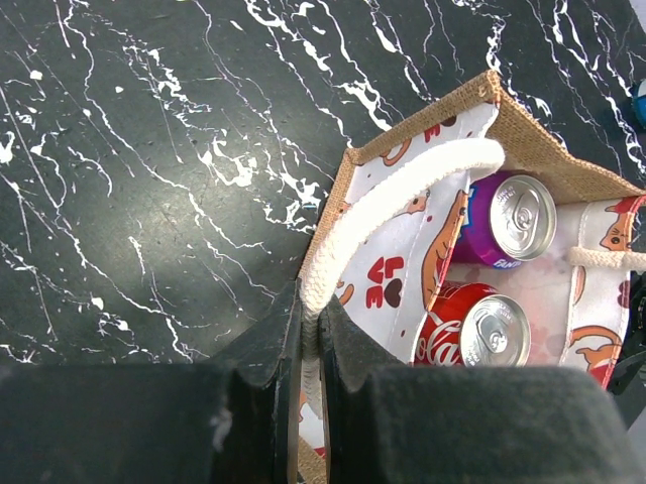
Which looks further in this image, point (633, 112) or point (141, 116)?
point (633, 112)

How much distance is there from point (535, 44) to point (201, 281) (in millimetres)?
420

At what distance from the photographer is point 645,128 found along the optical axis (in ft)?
1.56

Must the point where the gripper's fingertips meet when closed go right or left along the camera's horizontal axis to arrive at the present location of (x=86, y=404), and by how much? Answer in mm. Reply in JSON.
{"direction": "left", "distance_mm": 17}

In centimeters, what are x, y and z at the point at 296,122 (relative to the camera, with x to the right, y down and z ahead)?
(-1.5, -9.8, 31.6)

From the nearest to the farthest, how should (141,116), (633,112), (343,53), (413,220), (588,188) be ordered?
(413,220) → (588,188) → (141,116) → (343,53) → (633,112)

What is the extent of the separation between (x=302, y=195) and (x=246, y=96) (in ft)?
0.28

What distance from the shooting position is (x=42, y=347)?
24.8 cm

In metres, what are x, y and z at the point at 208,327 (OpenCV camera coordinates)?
(-0.077, 0.060, 0.285)

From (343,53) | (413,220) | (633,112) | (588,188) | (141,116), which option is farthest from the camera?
(633,112)

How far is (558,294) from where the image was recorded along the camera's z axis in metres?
0.25

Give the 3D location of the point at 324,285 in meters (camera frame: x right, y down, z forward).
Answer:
(0.003, 0.012, 0.119)

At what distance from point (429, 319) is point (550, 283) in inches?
3.39

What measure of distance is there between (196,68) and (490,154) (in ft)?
0.78

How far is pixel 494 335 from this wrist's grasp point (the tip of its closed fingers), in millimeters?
140

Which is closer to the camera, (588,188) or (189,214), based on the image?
(588,188)

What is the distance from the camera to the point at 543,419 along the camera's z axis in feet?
0.10

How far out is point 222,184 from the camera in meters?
0.29

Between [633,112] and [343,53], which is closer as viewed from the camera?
[343,53]

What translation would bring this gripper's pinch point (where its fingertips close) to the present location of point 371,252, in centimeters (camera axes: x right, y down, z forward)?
(3.5, -1.4, 8.6)

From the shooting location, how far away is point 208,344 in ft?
0.93

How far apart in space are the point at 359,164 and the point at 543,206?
0.14 m

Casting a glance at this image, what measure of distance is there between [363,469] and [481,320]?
21.9 centimetres

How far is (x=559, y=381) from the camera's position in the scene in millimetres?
33

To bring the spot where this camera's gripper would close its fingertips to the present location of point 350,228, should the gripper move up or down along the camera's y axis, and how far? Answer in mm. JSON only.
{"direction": "up", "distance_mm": 24}

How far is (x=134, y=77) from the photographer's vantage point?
0.28 meters

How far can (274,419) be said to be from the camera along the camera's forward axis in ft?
0.17
